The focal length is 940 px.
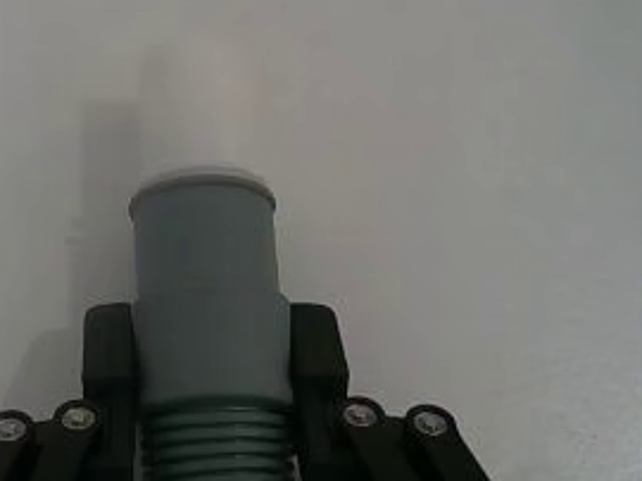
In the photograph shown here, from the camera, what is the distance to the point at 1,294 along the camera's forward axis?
0.170 m

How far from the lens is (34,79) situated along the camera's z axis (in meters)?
0.185

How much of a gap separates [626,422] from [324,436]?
0.214 ft

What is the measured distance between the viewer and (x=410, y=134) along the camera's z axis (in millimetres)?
194

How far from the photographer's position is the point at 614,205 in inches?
7.81

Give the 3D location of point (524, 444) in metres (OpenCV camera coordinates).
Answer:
(0.035, 0.036, 0.172)

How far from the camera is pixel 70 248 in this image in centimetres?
17.6

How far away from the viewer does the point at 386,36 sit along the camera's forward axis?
0.201m

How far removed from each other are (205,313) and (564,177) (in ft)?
0.287

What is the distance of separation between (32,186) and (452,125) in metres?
0.086

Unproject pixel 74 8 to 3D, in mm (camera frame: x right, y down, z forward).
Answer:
(-52, -49, 191)

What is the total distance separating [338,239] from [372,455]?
0.054m

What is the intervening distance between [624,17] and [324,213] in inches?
3.44

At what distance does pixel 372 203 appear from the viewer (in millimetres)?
186

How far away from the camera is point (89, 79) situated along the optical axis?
18.8cm

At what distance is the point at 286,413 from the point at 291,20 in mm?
89

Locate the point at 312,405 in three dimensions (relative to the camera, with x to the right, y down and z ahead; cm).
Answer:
(-0.2, 2.5, 14.6)

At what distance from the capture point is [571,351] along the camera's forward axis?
183mm
